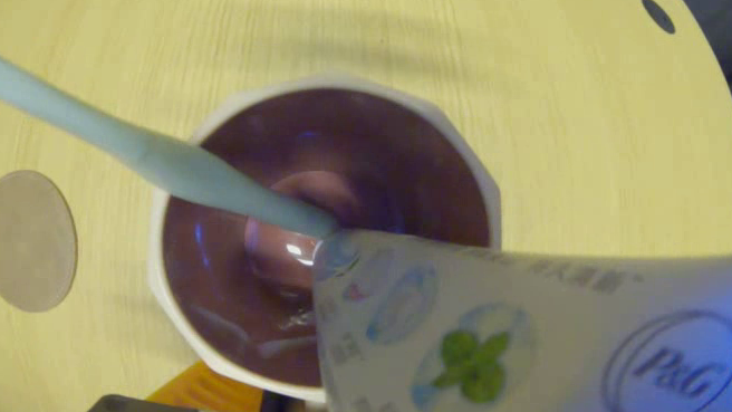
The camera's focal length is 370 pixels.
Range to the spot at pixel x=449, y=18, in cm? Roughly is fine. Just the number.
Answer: 20
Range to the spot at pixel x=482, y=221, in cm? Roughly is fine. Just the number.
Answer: 8
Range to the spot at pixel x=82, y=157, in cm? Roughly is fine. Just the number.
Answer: 15
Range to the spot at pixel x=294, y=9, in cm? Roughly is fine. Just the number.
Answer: 18
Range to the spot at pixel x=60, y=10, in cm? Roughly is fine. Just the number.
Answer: 15
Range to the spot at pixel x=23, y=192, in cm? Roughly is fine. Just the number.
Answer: 14
